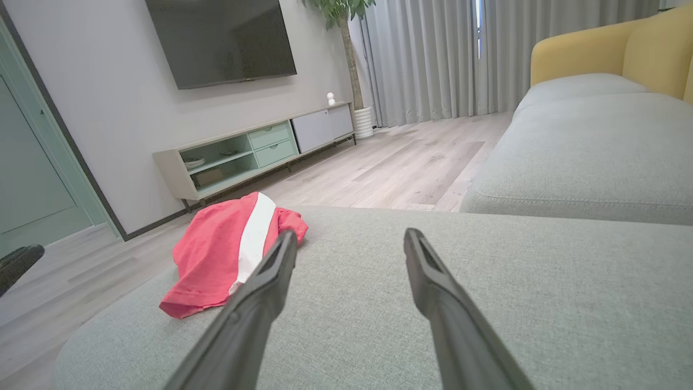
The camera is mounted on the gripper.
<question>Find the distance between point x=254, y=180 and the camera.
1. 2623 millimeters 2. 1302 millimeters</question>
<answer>1.</answer>
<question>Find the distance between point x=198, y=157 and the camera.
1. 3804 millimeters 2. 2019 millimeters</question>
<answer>2.</answer>
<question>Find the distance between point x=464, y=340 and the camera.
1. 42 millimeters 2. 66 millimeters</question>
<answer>2.</answer>
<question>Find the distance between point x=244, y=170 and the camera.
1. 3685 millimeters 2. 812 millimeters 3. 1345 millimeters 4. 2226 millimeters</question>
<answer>4.</answer>
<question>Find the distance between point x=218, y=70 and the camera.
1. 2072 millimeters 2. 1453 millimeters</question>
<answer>1.</answer>
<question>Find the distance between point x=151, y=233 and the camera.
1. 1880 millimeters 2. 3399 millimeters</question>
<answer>1.</answer>
